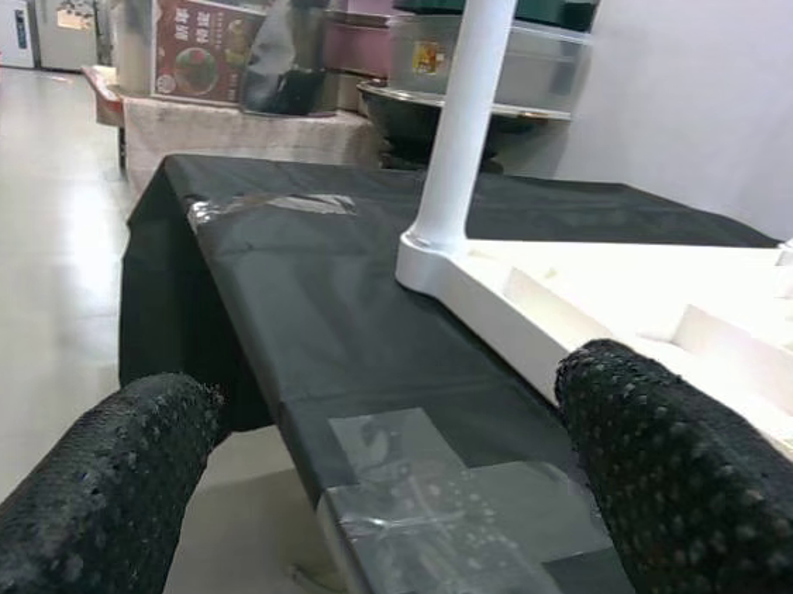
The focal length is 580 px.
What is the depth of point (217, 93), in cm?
119.0
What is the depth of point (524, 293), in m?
0.406
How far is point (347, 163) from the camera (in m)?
1.351
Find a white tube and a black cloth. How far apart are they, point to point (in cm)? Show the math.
White tube: at (437, 231), depth ≈ 42.7 cm
Black cloth: at (58, 580), depth ≈ 5.7 cm
Difference across the image ≈ 13.8 cm
Depth difference = 42.7 - 5.7 = 37.0 cm
Straight-line distance = √(difference across the image² + depth difference²) = √(13.8² + 37.0²) = 39.5 cm
